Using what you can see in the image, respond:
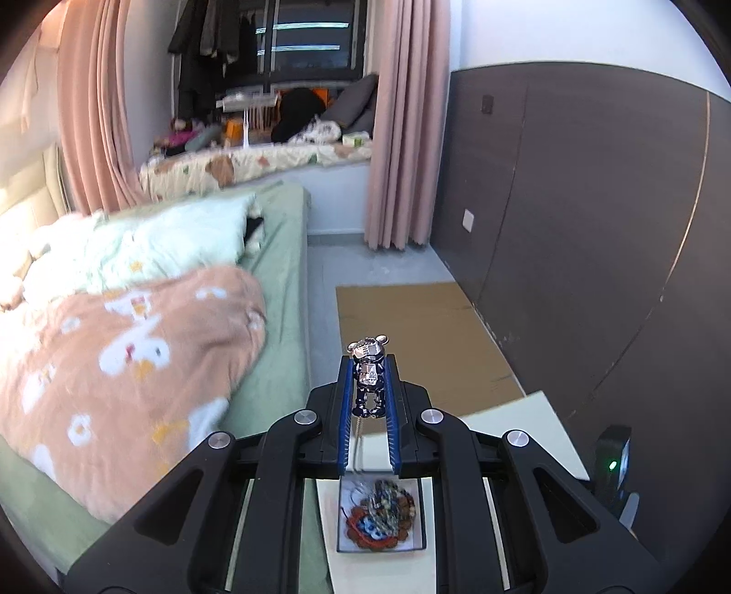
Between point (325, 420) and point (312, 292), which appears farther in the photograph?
point (312, 292)

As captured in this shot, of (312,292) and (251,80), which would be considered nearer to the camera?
(312,292)

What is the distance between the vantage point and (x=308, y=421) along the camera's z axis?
7.3cm

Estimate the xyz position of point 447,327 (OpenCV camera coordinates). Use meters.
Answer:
(0.381, 0.161, 1.261)

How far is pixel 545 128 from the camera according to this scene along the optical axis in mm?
724

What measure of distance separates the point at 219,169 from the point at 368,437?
163.7 centimetres

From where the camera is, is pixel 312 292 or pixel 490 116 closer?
pixel 490 116

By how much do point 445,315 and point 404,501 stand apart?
1.10 m

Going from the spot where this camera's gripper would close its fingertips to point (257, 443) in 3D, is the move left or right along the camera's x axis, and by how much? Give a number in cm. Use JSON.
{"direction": "left", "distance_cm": 3.1}

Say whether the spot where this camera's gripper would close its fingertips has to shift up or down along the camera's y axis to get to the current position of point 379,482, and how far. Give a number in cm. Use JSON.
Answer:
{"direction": "down", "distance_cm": 22.5}

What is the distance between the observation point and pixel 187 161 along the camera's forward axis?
4.399 feet

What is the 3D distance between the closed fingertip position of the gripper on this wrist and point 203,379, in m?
0.40

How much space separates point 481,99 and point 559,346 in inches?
45.78

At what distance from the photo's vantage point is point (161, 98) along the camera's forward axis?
139.7 centimetres

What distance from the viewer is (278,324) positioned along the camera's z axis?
0.61 meters

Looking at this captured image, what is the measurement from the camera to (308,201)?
1470 millimetres

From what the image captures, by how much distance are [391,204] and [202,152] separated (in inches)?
53.30

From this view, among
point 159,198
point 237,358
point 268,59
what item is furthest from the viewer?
point 268,59

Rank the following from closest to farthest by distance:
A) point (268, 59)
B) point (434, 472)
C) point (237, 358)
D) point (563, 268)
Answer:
1. point (434, 472)
2. point (237, 358)
3. point (563, 268)
4. point (268, 59)

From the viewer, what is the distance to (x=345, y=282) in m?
1.52

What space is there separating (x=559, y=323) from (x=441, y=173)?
3.922 feet

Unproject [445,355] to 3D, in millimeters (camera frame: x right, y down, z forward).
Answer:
(336, 263, 1129)

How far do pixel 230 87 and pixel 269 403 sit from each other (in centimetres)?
259.5

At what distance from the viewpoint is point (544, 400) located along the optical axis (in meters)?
0.45

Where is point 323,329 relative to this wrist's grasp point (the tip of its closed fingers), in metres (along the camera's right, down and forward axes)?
(-0.187, 0.125, 1.101)

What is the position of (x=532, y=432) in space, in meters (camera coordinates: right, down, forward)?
(0.301, 0.251, 0.396)

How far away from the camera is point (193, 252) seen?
0.68 metres
